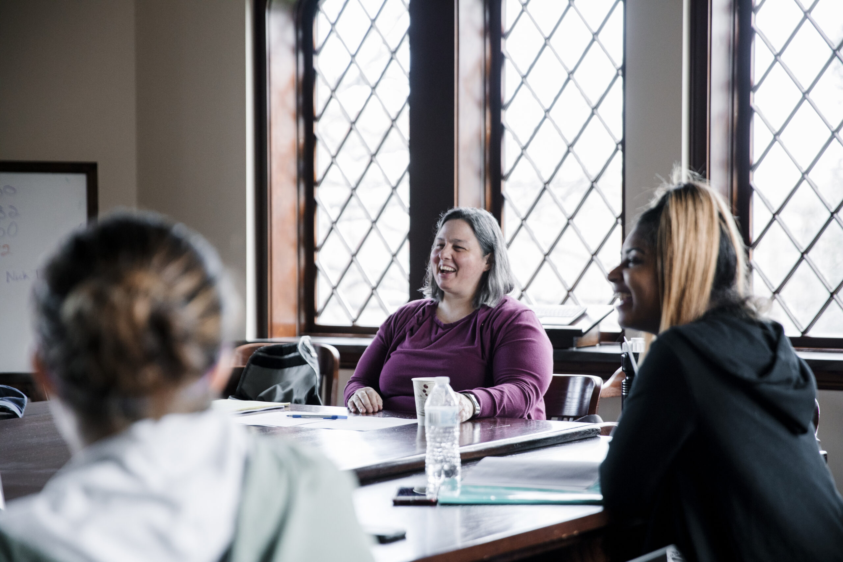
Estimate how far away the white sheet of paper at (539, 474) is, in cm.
469.2
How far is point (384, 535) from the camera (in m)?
4.371
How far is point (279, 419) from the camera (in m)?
5.221
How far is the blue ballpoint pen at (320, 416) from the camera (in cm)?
528.1
